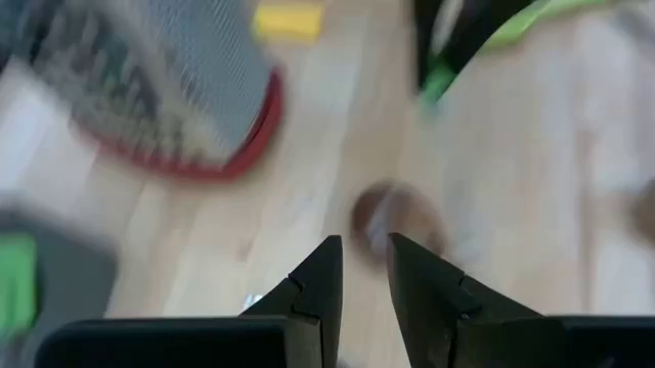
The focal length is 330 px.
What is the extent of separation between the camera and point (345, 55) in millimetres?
290

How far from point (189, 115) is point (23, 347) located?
7.36 inches

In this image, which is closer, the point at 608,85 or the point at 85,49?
the point at 85,49

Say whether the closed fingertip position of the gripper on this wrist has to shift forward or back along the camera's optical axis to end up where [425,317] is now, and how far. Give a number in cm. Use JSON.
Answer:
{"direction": "back", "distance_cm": 3.7}

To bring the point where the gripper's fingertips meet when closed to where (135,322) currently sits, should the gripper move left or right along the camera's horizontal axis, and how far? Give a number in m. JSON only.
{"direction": "left", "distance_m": 0.031}

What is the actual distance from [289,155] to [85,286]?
0.169m

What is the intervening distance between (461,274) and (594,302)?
221 mm

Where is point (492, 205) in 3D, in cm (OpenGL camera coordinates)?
(12.1, -1.4, -24.6)

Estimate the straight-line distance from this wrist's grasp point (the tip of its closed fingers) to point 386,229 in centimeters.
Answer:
11.4

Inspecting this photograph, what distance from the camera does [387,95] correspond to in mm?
277

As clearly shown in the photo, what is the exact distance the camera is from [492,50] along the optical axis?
292 mm

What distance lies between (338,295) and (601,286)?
0.241 metres

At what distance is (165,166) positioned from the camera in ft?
0.751

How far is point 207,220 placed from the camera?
242 mm

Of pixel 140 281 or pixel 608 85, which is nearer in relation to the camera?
pixel 140 281

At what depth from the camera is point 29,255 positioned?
0.224 m

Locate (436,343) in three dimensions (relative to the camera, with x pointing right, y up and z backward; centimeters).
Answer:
(2.2, -3.2, -6.8)

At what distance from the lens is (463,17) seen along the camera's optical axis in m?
0.195

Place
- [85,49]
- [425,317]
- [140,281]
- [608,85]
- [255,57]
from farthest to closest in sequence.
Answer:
[608,85] > [140,281] > [255,57] > [85,49] > [425,317]

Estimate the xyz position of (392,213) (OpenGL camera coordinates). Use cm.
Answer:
(4.2, -1.7, -22.3)

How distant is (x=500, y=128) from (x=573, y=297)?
134 mm

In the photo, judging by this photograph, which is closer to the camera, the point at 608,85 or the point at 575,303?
the point at 575,303

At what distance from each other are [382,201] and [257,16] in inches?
8.26

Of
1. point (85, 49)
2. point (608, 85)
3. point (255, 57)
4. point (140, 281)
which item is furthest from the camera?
point (608, 85)

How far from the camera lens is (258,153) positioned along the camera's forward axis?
24.3cm

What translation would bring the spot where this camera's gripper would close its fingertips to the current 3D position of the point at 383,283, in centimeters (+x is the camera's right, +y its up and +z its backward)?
(2.7, -4.7, -11.9)

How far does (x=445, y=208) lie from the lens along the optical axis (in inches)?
9.67
